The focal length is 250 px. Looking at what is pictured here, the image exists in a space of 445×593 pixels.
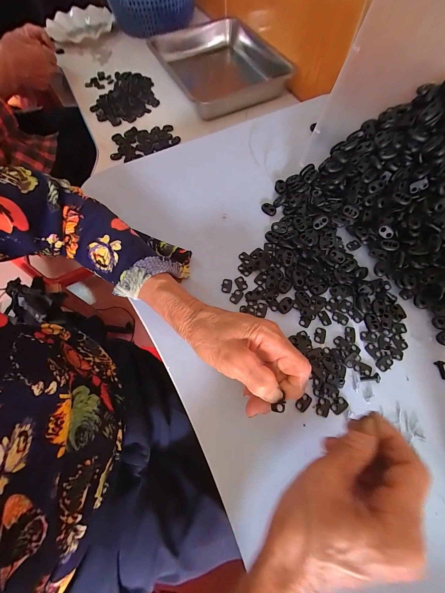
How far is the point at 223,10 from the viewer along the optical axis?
76.0 cm

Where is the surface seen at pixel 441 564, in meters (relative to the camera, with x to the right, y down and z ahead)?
(0.179, 0.218, 0.203)

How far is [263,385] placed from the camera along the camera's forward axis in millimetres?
195

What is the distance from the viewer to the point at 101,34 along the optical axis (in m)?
0.714

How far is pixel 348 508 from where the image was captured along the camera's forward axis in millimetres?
152

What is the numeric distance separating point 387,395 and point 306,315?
11.2 cm

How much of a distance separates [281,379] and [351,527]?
0.328 ft

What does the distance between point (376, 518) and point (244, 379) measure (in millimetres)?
109

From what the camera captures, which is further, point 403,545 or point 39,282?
point 39,282

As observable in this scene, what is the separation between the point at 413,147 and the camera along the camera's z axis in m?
0.291

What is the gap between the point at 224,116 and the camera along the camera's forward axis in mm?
567

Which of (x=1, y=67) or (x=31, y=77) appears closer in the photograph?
(x=1, y=67)

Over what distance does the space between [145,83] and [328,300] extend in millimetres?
691

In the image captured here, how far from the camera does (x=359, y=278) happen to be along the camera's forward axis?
0.990 ft

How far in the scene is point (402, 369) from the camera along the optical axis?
0.877 ft

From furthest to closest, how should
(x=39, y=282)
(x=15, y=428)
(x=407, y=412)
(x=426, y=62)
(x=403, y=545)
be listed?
(x=39, y=282) > (x=426, y=62) > (x=407, y=412) > (x=15, y=428) > (x=403, y=545)

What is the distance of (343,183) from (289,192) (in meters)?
0.067

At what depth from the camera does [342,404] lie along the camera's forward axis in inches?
10.04

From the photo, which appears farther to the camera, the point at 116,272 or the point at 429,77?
the point at 429,77

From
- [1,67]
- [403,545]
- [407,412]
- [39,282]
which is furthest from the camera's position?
[39,282]

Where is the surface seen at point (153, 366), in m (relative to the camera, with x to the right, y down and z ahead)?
(-0.118, 0.121, 0.429)

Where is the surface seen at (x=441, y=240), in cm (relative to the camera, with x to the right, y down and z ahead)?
(25.2, -6.5, 28.8)

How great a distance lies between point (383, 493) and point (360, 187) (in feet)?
1.052
